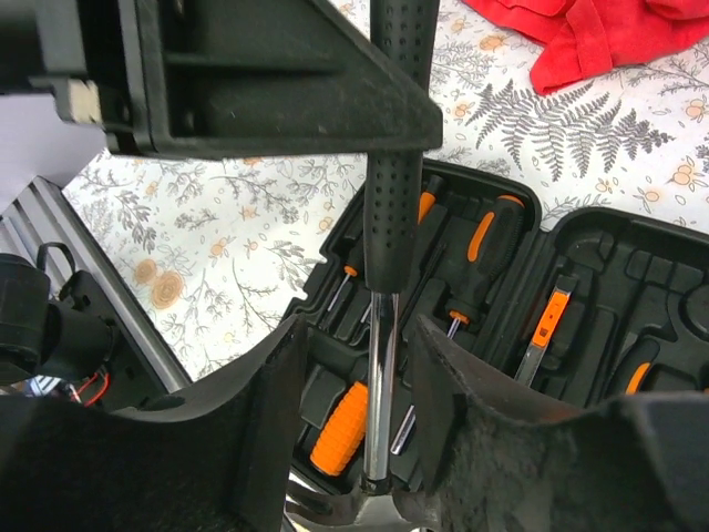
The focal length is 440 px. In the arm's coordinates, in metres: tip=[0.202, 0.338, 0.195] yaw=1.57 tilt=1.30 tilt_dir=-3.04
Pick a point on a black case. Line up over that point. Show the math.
Black case: pixel (636, 268)
Spot straight below the gripper: (362, 330)
Offset right in the image ≈ 0.137 m
Offset up in the image ≈ 0.077 m
Image right, in the arm's axes = (cos(yaw), sin(yaw)) = (cos(1.57), sin(1.57)) = (0.001, 1.000)
Image up, in the arm's axes = (-sin(yaw), cos(yaw)) = (-1.000, 0.001)
Move = offset right × image right + offset up × image up = 0.137 × (0.001, 1.000) + 0.077 × (-1.000, 0.001) = (-0.077, 0.137) m
Goal = tip + move = (0.202, 0.338) + (-0.077, 0.137) = (0.125, 0.475) m
Length of the move = √((-0.077)² + 0.137²) = 0.157 m
Lined up before the move (within 0.02 m)? 0.157 ≥ 0.02, so no
